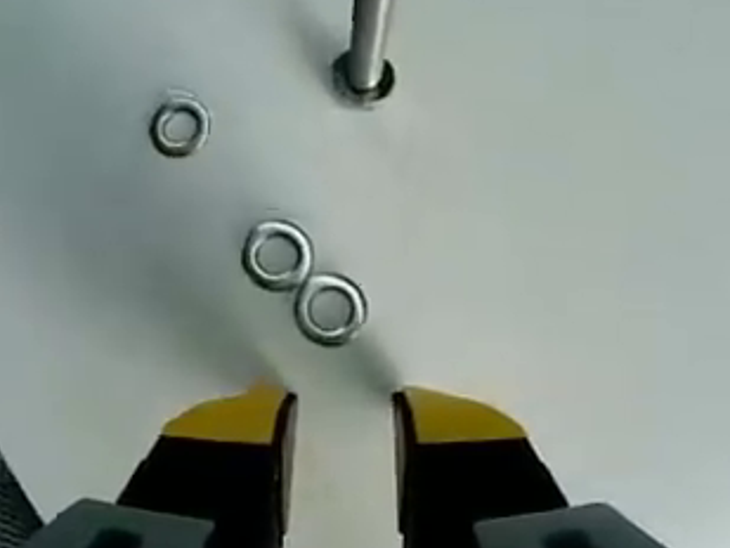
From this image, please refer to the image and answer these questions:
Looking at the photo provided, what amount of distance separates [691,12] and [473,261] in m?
0.15

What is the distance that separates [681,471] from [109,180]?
0.666ft

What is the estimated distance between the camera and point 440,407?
0.338 ft

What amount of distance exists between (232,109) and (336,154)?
3.4 centimetres

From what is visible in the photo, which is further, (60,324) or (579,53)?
(579,53)

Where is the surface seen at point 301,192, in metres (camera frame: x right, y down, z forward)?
(-0.017, -0.022, 0.135)

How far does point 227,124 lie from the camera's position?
136mm

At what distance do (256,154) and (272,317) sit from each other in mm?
46

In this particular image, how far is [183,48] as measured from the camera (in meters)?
0.14

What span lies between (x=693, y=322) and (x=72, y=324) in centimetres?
19.1

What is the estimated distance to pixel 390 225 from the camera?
13.6 centimetres

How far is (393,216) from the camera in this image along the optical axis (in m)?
0.14

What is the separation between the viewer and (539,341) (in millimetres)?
135

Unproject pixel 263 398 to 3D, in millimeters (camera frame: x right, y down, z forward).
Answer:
(-21, 27, 105)

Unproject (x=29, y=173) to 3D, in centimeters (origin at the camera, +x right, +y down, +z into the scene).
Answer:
(-10.4, -2.7, 12.9)

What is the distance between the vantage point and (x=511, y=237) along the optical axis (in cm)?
13.9

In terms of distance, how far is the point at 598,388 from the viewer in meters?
0.14

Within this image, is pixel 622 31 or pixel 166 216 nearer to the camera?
pixel 166 216

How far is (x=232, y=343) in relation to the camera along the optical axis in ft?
0.42

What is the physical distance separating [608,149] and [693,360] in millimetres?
76
